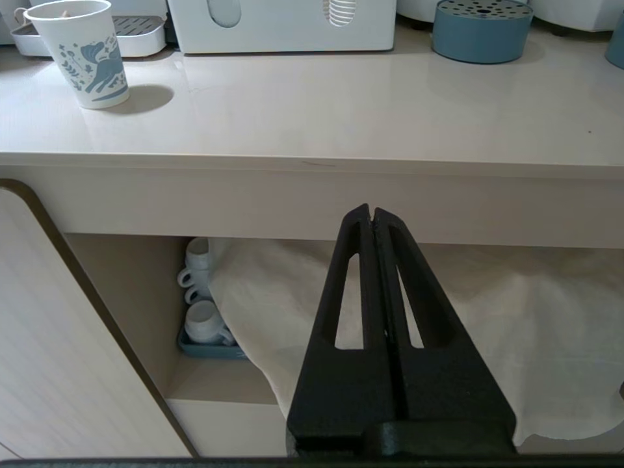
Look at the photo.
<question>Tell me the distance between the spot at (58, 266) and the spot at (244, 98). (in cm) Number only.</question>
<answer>28.5</answer>
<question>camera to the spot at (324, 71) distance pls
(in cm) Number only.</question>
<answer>51.5</answer>
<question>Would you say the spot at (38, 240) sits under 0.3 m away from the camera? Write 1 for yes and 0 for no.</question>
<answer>0</answer>
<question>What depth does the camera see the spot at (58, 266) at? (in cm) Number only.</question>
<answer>49.9</answer>
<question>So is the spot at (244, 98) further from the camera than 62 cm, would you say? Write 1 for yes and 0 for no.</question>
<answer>0</answer>
